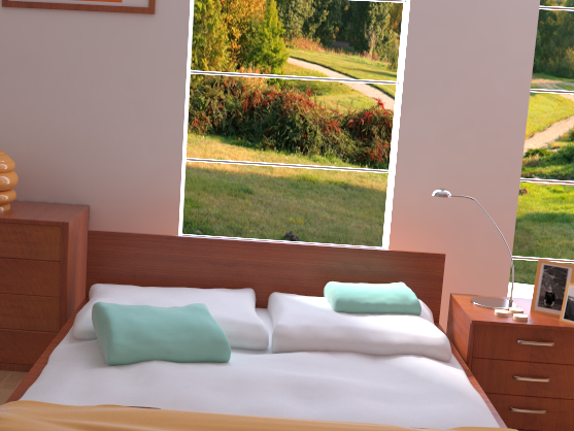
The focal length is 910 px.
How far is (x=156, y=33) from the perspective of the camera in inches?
148

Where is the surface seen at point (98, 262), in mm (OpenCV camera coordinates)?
(-764, 191, 3656)

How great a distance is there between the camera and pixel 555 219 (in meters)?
5.86

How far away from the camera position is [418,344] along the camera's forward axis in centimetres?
314

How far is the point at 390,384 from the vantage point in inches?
115

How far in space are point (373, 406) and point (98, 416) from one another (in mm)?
800

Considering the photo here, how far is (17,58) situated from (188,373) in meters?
1.72

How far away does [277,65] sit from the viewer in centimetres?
585

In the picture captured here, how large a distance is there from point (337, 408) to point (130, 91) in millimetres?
1775

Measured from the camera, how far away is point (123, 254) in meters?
3.65

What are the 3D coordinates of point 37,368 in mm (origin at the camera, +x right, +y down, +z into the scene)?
(-785, 483, 2824)

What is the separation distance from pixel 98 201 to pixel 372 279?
3.94 ft

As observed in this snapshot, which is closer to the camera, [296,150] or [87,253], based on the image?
[87,253]

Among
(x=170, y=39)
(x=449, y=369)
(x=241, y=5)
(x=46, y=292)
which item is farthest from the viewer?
(x=241, y=5)

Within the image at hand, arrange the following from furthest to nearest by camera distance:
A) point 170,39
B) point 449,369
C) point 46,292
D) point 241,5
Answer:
point 241,5
point 170,39
point 46,292
point 449,369

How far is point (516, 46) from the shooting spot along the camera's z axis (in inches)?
150

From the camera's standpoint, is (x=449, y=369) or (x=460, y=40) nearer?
(x=449, y=369)

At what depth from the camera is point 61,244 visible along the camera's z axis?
348cm

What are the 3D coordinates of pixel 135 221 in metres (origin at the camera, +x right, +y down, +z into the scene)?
(-0.65, 0.02, 3.88)

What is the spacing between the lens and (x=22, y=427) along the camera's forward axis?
2.22 meters

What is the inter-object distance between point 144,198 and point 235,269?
1.74ft

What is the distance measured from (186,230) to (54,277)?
2.47m

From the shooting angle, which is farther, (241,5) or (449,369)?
(241,5)
